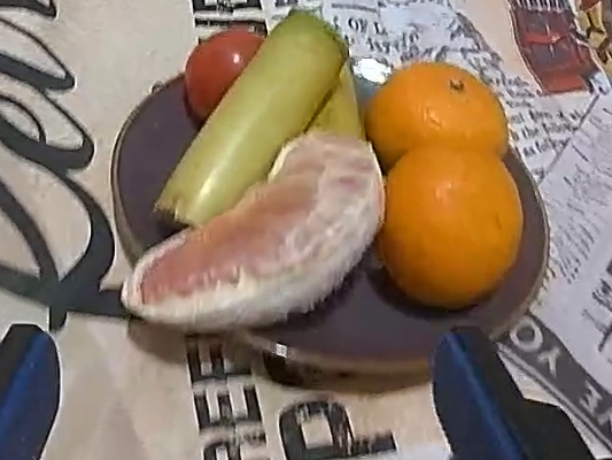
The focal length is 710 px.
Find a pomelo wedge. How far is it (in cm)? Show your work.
Position in the image: (270, 257)
Opposite edges: (169, 326), (378, 164)
Size in pixels = √((378 − 169)² + (326 − 164)²) = 264 px
True size ≈ 9.4 cm
Distance = focal length × true size ÷ size in pixels = 710 × 9.4 ÷ 264 = 25.3 cm
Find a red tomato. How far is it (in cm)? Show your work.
Position in the image: (219, 59)
Opposite edges: (187, 101), (242, 28)
Size in pixels = √((242 − 187)² + (101 − 28)²) = 91 px
True size ≈ 4.2 cm
Distance = focal length × true size ÷ size in pixels = 710 × 4.2 ÷ 91 = 32.8 cm
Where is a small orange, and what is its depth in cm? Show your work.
Position in the image: (449, 240)
Opposite edges: (438, 307), (463, 149)
Size in pixels = √((463 − 438)² + (307 − 149)²) = 160 px
True size ≈ 6.0 cm
Distance = focal length × true size ÷ size in pixels = 710 × 6.0 ÷ 160 = 26.6 cm
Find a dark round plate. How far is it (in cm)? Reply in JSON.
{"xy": [365, 329], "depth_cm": 26.3}
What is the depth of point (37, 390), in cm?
10.1
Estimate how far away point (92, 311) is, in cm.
26.5
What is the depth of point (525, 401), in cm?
9.1
